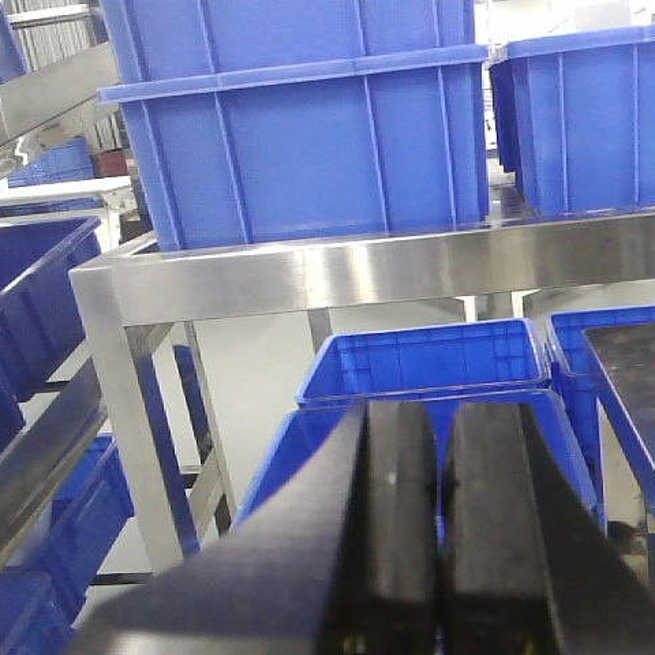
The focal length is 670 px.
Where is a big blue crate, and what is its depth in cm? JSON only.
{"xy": [490, 355], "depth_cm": 145.6}
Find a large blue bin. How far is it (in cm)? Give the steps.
Position in the image: (341, 146)
Opposite edges: (140, 174), (482, 134)
Span in pixels = sqrt((482 - 140)^2 + (174 - 134)^2) = 344 px
True span ≈ 32.4 cm
Distance = focal length * true span / span in pixels = 670 * 32.4 / 344 = 63.1 cm
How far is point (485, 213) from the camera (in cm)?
65.4
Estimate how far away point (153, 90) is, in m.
0.60
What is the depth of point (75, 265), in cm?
114.0
